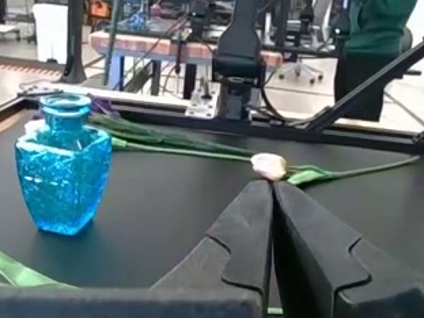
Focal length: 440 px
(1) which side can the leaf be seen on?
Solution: left
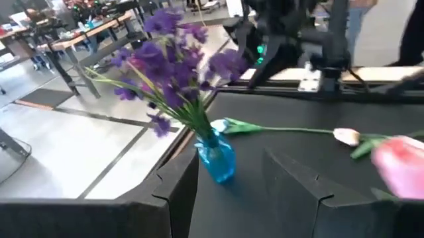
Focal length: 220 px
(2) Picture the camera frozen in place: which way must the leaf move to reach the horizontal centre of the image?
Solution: left
